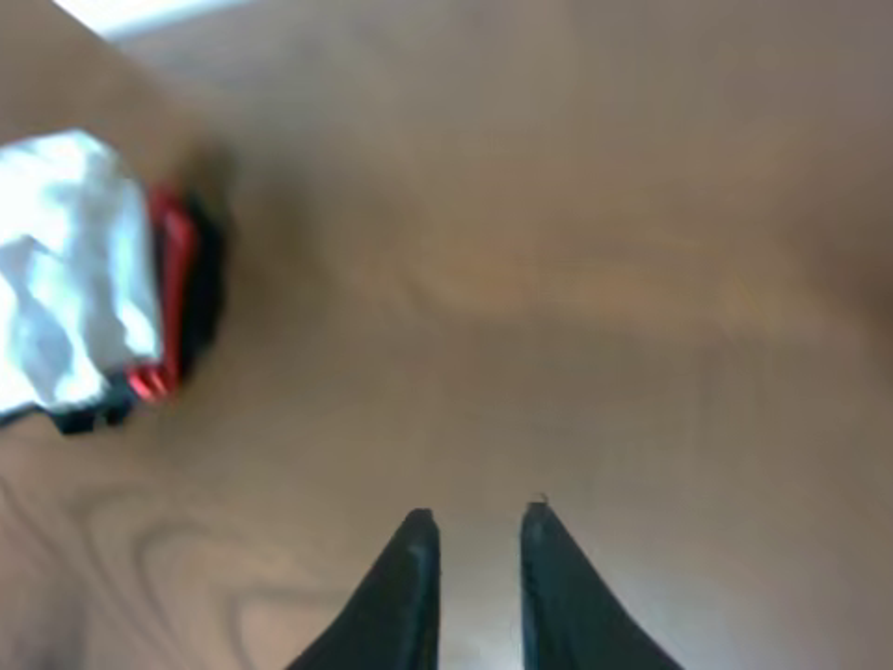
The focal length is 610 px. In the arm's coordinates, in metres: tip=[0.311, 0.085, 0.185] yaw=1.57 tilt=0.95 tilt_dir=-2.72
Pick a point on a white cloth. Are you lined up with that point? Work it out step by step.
White cloth: pixel (23, 285)
Where the gripper would land if lowered straight down: (710, 579)
Error right in the picture ≈ -0.403 m
Error up in the picture ≈ 0.184 m
Picture right, in the arm's axes = (cos(yaw), sin(yaw)) = (cos(1.57), sin(1.57)) = (0.001, 1.000)
Picture up, in the arm's axes = (-sin(yaw), cos(yaw)) = (-1.000, 0.001)
Move = error right · picture right + error up · picture up = -0.403 · (0.001, 1.000) + 0.184 · (-1.000, 0.001) = (-0.184, -0.403) m
Goal = tip + move = (0.311, 0.085) + (-0.184, -0.403) = (0.127, -0.318) m
Distance to move = √((-0.184)² + (-0.403)²) = 0.443 m
Lined up (within 0.02 m)? 0.443 ≥ 0.02, so no
